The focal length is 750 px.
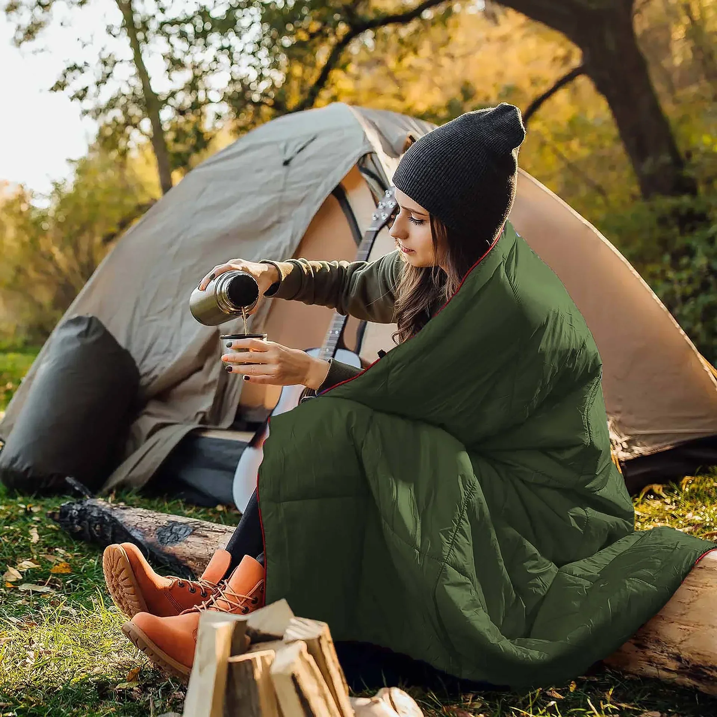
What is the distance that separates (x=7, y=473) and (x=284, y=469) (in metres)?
1.92

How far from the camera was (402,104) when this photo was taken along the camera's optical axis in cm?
812

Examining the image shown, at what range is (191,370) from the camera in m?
3.09

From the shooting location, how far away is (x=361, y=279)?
6.65ft

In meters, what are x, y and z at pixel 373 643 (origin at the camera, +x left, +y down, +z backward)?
(-0.03, 0.55, -1.45)

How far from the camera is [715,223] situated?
17.4ft

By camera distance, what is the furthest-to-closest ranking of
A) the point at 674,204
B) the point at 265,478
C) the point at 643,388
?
the point at 674,204
the point at 643,388
the point at 265,478

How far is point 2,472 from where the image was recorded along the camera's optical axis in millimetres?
2857

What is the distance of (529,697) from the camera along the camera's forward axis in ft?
4.89

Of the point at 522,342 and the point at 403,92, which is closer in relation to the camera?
the point at 522,342

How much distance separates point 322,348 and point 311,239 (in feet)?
2.19

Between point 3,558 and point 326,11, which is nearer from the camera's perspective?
point 3,558

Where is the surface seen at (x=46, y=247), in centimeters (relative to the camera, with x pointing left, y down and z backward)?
(373, -133, -895)

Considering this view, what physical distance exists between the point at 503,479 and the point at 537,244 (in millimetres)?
1755

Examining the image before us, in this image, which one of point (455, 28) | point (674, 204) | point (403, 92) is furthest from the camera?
point (403, 92)

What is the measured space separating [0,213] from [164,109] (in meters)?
4.24

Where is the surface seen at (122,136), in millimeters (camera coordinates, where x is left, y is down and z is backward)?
(1995, -1881, -6336)

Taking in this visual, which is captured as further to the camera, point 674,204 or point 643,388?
point 674,204

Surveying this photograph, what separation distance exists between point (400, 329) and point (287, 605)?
82 cm

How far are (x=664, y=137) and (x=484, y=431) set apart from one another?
494 cm

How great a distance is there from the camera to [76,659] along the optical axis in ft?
5.36

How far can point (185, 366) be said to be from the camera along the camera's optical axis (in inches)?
121

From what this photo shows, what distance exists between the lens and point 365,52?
7.49 metres
